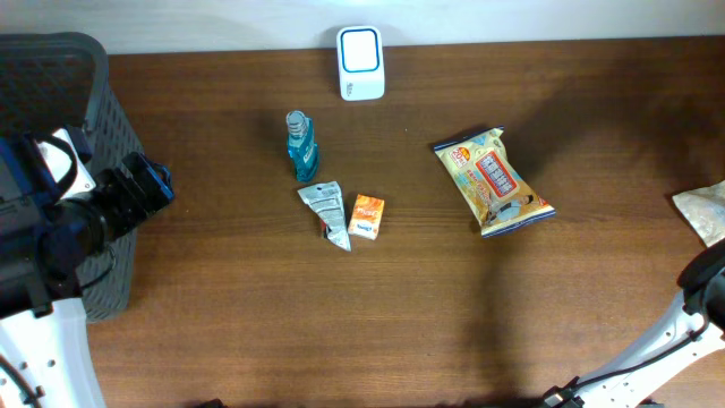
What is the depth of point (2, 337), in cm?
37.3
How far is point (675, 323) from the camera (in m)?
0.596
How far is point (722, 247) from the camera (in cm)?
57.4
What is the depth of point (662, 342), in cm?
60.9
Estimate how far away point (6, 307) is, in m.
0.375
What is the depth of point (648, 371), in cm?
62.2
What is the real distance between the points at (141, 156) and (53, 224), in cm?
14.5
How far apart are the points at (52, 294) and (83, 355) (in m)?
0.058
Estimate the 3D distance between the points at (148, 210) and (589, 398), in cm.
58.6
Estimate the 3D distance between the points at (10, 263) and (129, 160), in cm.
20.5
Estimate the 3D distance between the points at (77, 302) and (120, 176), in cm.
16.9
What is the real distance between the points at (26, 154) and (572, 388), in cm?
69.9
